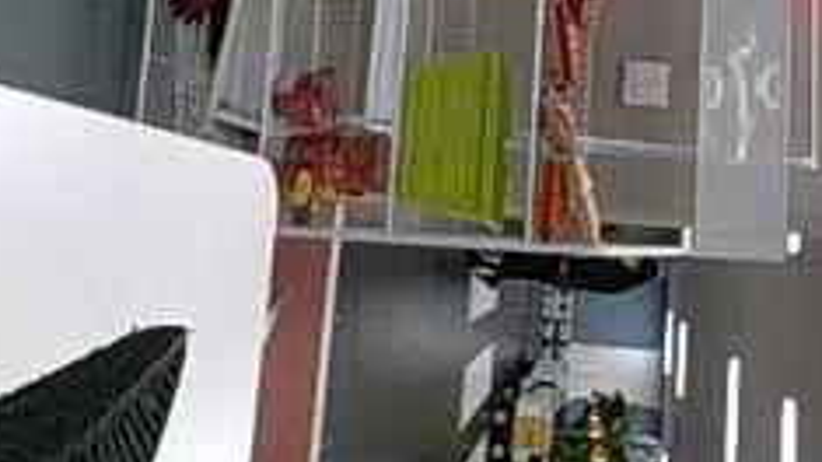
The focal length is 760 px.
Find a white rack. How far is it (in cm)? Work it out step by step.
Location: (743, 190)
Endpoints: (149, 61), (785, 81)
Size in pixels = √((785 − 149)² + (81 − 61)²) = 636 px
Actual size ≈ 138.4 cm
Depth = focal length × actual size / size in pixels = 760 × 138.4 / 636 = 165.4 cm
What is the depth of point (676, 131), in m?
2.129
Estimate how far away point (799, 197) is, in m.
2.045
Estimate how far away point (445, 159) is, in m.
1.532
